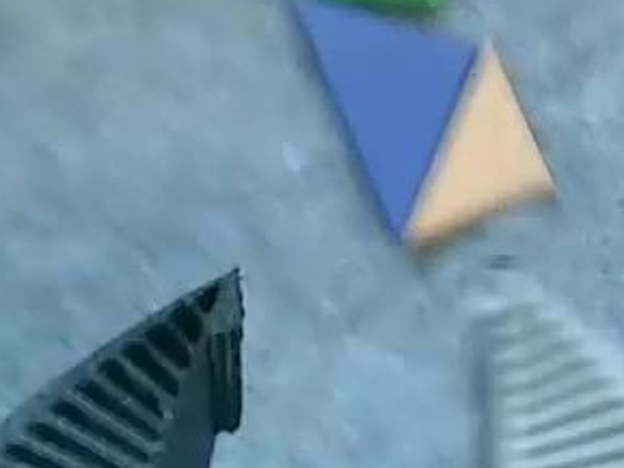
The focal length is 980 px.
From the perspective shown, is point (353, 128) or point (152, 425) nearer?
point (152, 425)

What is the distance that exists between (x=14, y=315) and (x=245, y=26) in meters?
0.089

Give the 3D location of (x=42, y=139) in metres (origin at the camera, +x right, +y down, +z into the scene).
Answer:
(-0.066, -0.023, 0.237)

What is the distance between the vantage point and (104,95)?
23.4 centimetres

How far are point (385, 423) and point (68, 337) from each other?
3.07 inches

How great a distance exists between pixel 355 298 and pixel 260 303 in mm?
22

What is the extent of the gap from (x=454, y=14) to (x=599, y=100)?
36 millimetres

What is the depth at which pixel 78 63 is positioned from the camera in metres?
0.235

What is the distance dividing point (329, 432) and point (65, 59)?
108 millimetres

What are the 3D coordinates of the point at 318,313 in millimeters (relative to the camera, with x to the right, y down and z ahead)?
(1, 18, 224)

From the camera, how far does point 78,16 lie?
0.235m

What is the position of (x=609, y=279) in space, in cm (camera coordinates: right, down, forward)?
(6.2, 0.9, 20.8)

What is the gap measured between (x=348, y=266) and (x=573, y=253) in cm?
4.8

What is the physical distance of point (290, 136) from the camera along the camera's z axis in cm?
22.5

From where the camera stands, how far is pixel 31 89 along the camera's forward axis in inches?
9.36

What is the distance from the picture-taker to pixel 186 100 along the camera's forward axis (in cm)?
23.0

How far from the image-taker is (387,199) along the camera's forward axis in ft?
0.698

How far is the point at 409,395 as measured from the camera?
0.219 meters

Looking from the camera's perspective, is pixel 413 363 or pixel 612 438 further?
pixel 413 363

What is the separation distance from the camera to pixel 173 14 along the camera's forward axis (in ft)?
0.756

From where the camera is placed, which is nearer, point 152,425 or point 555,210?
point 152,425
